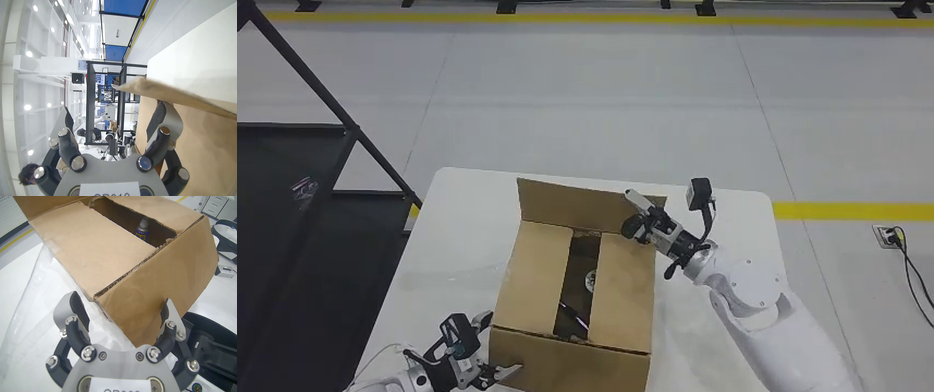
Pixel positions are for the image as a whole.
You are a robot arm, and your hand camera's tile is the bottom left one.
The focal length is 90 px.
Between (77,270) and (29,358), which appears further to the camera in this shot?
(29,358)

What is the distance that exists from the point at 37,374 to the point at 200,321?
748mm

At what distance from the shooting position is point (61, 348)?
73 millimetres

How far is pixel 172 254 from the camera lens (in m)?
0.123

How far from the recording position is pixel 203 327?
1.662 ft

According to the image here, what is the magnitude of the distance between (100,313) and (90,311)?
0.031 metres

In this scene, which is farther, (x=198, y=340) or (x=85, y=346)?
(x=198, y=340)

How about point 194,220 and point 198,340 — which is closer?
point 194,220

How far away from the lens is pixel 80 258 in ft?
0.366

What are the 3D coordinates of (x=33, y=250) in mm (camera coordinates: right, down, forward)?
(-362, -180, 342)

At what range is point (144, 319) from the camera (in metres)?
0.120

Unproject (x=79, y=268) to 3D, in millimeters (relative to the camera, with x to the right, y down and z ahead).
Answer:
(-48, -30, 105)

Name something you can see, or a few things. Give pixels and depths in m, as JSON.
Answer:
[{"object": "blue spray can", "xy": [142, 231], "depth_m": 0.260}]

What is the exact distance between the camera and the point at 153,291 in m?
0.119

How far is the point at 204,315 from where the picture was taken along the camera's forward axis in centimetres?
51.3

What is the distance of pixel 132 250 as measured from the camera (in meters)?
0.116

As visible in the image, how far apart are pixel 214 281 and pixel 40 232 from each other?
1437 millimetres

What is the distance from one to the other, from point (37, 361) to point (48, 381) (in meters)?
0.053
